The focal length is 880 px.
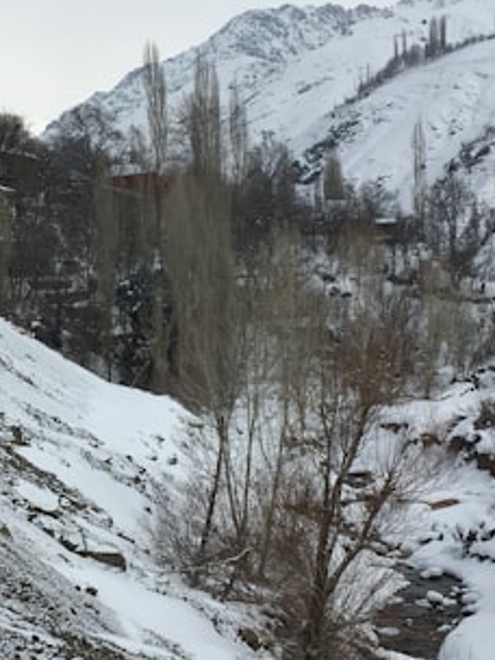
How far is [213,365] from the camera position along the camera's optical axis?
1919cm

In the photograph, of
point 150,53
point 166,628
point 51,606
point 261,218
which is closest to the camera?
point 51,606

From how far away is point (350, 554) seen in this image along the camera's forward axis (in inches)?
542

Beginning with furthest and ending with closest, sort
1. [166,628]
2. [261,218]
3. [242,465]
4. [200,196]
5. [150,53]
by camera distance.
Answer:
[261,218] > [150,53] > [200,196] > [242,465] > [166,628]

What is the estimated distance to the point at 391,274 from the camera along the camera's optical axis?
63.9 m

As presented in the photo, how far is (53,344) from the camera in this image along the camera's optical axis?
41167 millimetres

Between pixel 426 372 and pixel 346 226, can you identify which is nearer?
pixel 426 372

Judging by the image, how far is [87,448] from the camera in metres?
20.4

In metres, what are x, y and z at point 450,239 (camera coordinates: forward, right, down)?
(74.35, 16.50, -7.40)

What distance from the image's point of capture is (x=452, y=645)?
1868cm

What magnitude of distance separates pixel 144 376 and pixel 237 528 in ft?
71.4

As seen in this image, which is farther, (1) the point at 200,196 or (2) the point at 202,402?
(1) the point at 200,196

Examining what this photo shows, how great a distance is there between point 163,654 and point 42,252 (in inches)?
1473

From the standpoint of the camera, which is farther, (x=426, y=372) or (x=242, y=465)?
(x=426, y=372)

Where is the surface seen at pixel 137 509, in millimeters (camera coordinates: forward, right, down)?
(18491, -2341, 3796)

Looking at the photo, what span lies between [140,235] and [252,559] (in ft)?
105

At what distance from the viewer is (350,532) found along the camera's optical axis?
50.3ft

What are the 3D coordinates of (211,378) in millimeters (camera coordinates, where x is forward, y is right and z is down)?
(18932, -796, 1052)

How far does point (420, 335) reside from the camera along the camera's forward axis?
48338 millimetres

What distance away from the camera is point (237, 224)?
5709cm

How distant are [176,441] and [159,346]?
9676 millimetres

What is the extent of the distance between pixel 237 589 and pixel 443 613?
6.81m

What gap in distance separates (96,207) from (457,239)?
39893 mm
